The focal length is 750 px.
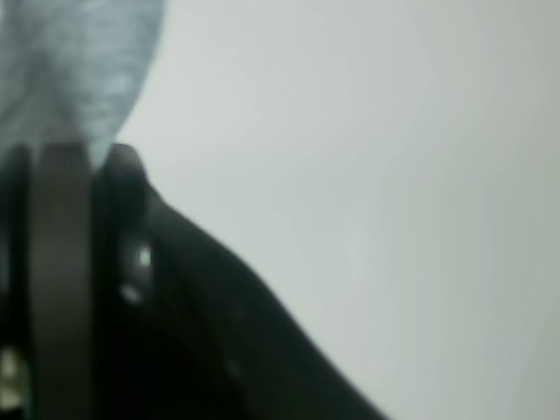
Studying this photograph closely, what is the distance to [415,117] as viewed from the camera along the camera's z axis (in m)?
0.274

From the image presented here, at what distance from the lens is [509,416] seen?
0.286 metres

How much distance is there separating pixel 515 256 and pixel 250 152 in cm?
10.6

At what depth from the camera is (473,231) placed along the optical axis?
0.282m

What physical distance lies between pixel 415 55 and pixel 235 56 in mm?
65

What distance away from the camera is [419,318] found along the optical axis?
0.902ft

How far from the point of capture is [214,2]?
24.6cm

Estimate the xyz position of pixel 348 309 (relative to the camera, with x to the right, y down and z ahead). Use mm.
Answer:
(22, 34, 265)

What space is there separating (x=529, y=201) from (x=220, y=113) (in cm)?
11.9

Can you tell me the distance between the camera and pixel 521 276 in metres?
0.288

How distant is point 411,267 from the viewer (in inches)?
10.79

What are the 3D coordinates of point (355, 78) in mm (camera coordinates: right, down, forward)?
(24, -45, 266)

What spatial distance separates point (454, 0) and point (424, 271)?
95 millimetres

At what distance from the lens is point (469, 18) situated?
0.281 metres

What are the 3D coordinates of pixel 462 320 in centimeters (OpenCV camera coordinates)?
(6.3, 4.0, 28.1)

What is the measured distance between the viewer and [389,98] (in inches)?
10.66
